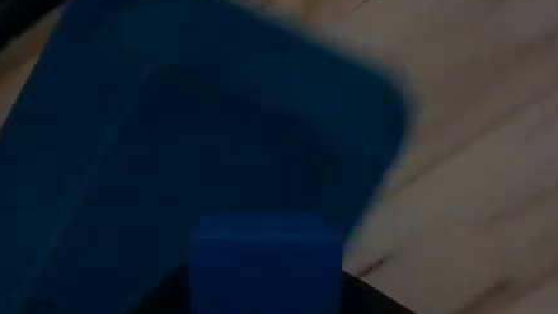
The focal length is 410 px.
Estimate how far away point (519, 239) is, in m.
0.189
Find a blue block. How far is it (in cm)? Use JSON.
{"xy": [265, 301], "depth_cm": 8.5}
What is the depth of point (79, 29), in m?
0.153
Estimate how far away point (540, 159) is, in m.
0.190
